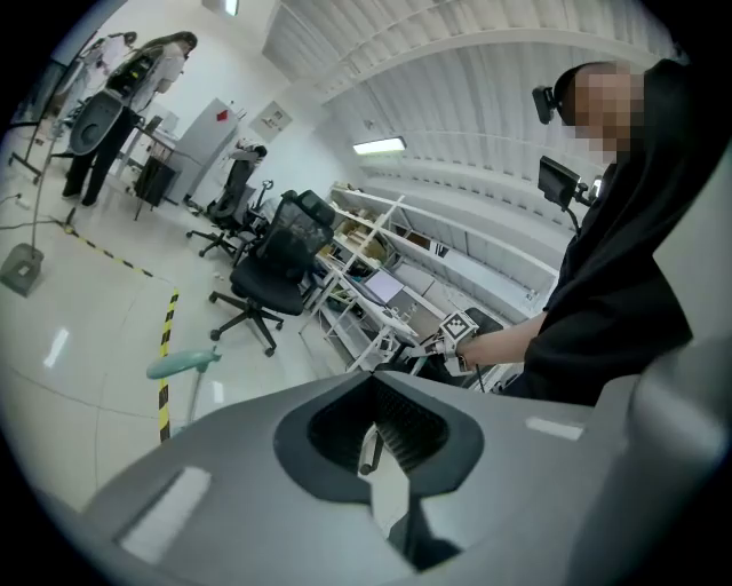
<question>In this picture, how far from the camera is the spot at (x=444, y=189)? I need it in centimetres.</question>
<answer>261.3 centimetres</answer>
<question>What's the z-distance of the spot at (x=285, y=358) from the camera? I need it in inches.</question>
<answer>48.0 inches</answer>
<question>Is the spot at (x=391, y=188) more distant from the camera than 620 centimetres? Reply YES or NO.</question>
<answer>NO</answer>
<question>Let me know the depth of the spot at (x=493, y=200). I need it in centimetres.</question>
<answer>207.3 centimetres</answer>
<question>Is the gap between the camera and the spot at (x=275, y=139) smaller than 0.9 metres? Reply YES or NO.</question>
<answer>NO</answer>
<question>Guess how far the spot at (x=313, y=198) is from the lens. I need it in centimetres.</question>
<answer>129.1 centimetres</answer>
